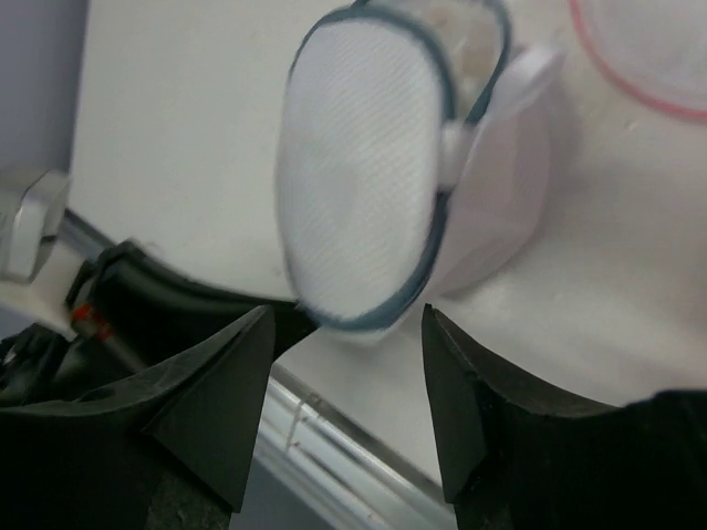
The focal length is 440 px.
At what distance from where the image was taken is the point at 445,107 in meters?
0.173

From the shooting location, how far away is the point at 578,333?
0.267m

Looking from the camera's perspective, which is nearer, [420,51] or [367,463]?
[420,51]

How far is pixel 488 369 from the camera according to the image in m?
0.090

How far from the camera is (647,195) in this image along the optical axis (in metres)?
0.240

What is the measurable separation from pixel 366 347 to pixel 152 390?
288 millimetres

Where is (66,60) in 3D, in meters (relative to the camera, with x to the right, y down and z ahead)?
(-0.374, -0.267, 0.567)

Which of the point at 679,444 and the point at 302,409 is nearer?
the point at 679,444

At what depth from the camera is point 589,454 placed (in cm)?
4.4

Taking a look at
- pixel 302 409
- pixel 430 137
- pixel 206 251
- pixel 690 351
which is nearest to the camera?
pixel 430 137

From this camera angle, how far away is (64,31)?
552 millimetres

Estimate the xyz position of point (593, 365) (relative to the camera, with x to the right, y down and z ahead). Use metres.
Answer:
(0.148, 0.062, 0.264)

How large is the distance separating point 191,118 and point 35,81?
27.2 cm

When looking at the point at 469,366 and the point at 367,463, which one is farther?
the point at 367,463

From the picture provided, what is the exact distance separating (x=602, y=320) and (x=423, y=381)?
0.133m

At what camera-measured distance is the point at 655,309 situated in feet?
0.798

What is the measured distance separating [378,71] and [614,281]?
0.184m

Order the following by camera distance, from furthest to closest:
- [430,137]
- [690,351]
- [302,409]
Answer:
[302,409], [690,351], [430,137]

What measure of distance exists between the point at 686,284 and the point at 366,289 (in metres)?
0.179

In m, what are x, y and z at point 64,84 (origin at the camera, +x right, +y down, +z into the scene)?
(-0.383, -0.239, 0.576)

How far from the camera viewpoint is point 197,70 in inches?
17.07

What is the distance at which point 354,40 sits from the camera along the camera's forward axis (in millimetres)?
199

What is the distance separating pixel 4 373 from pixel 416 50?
0.833 feet
